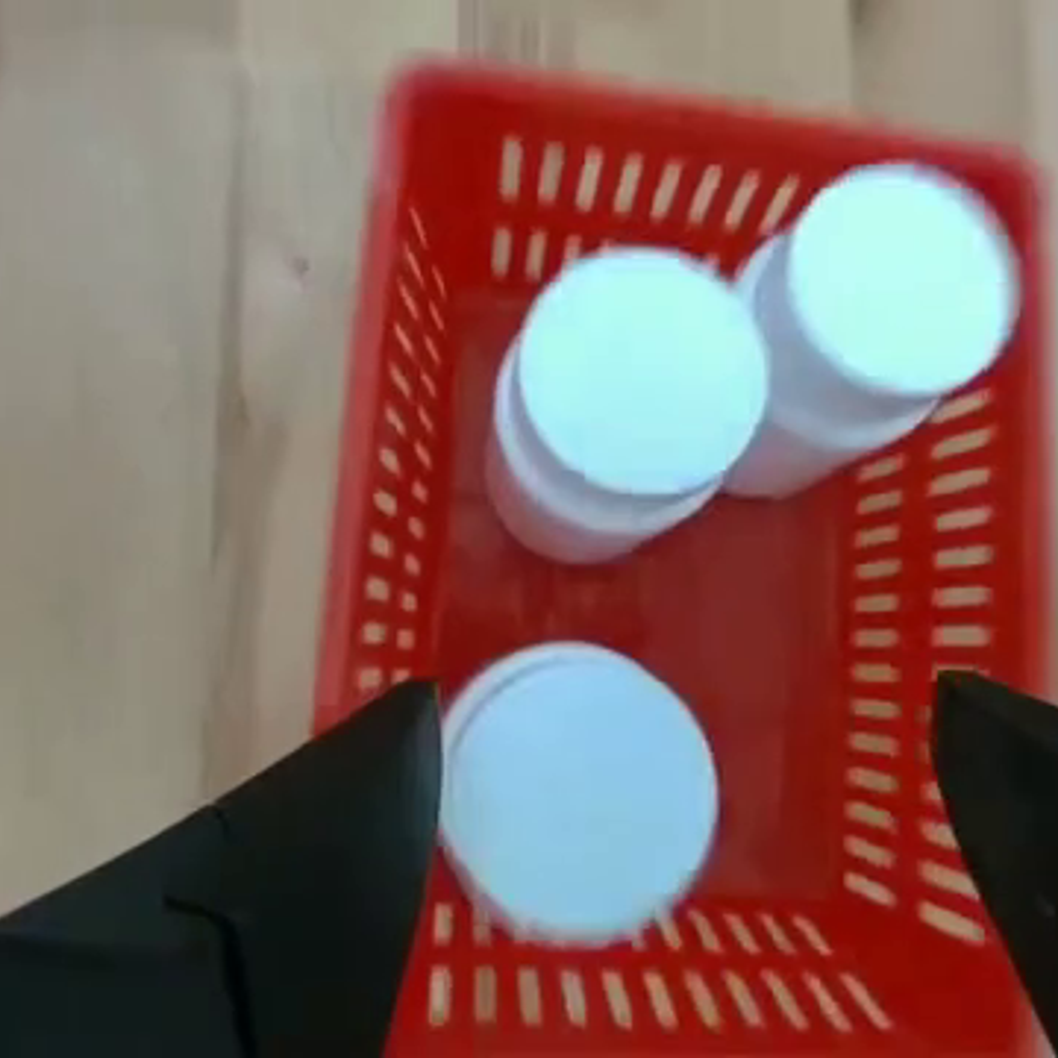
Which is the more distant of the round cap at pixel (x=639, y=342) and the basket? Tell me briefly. The more distant is the basket.
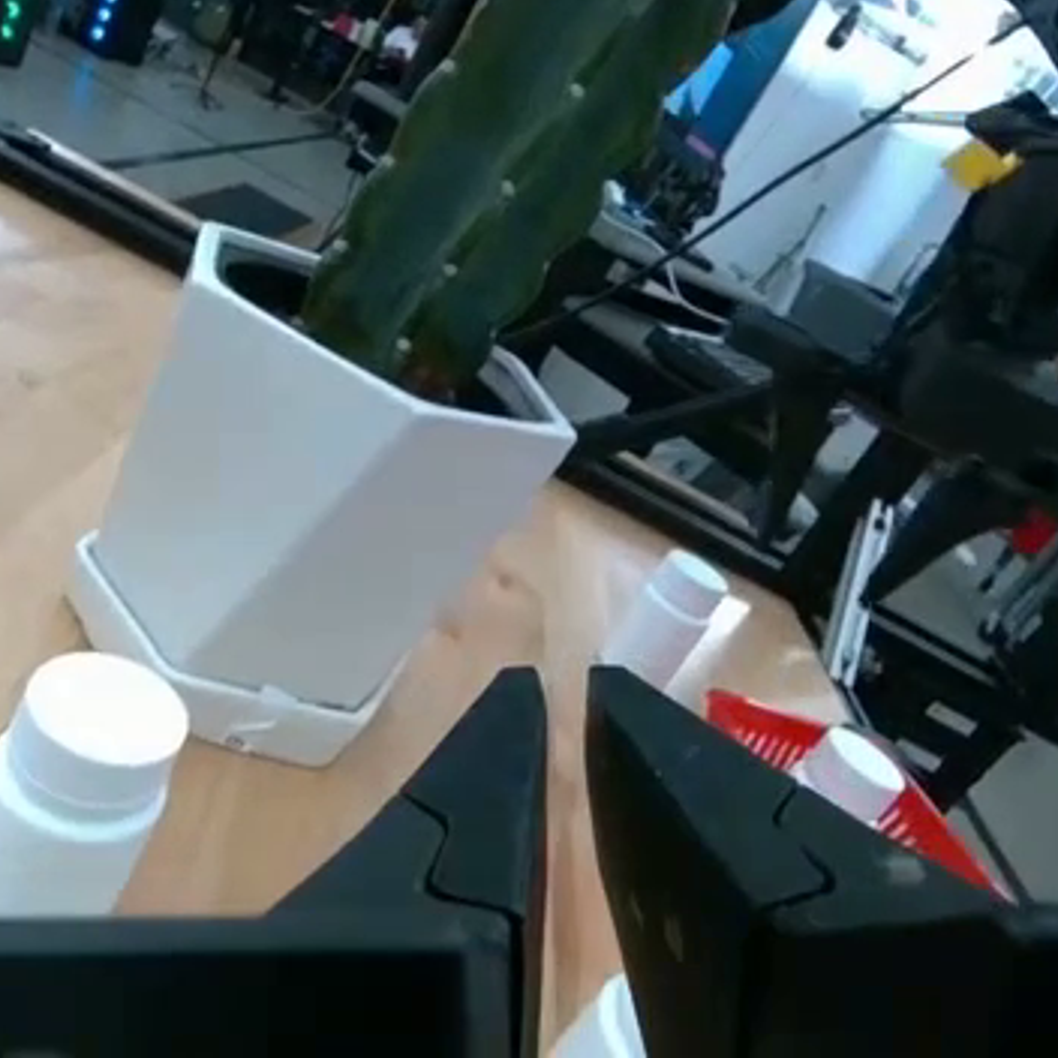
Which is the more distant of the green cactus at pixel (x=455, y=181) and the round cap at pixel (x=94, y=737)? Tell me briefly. The more distant is the green cactus.
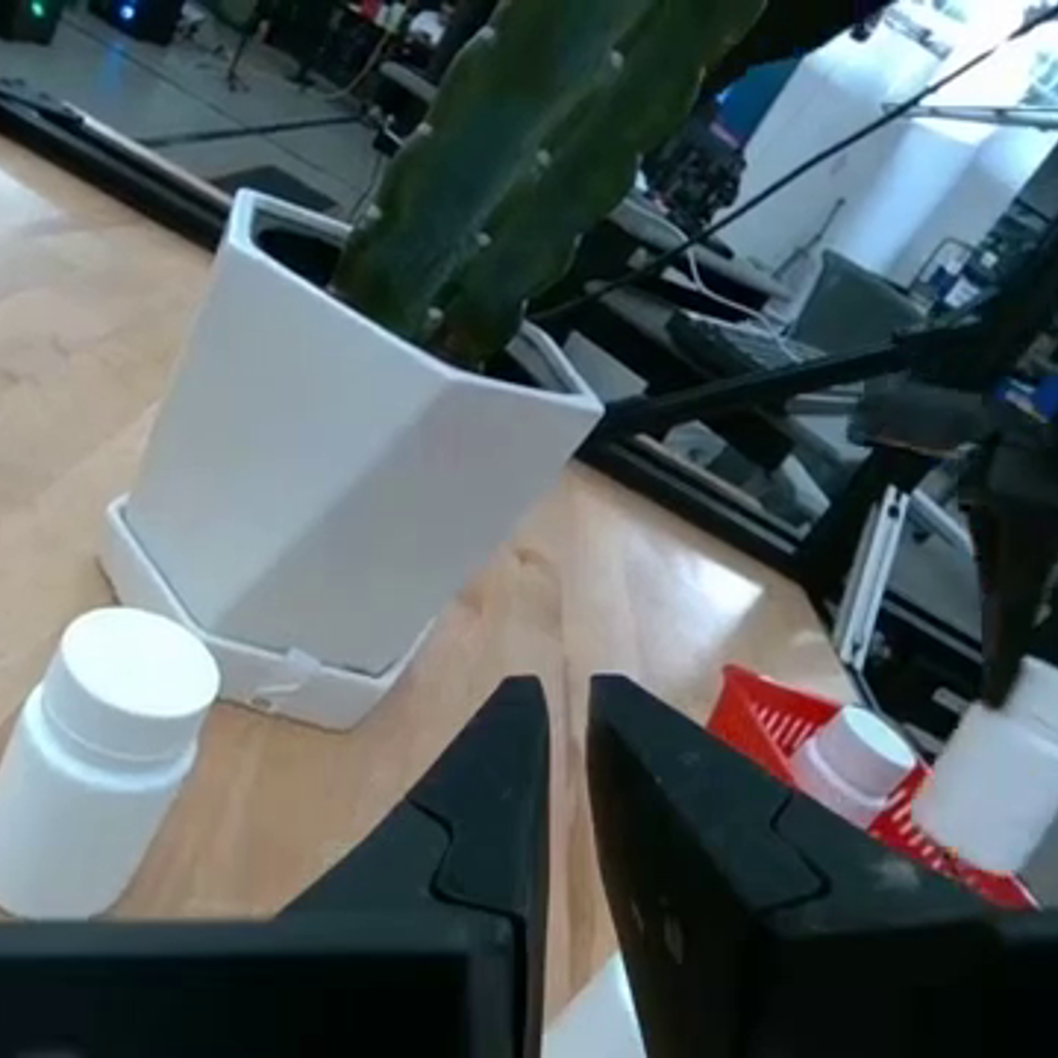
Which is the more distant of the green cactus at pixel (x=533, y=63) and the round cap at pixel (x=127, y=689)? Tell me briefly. The more distant is the green cactus.
